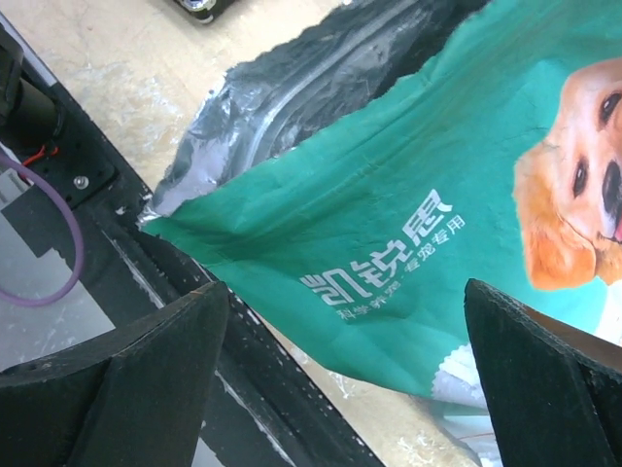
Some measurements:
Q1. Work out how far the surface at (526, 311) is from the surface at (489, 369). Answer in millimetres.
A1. 19

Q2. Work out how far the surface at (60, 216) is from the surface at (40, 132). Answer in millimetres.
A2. 85

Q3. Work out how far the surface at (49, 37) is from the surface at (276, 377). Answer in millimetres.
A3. 455

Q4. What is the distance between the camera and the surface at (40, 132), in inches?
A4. 17.6

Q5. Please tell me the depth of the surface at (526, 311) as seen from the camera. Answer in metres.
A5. 0.106

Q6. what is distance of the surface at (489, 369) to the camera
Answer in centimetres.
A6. 11.1

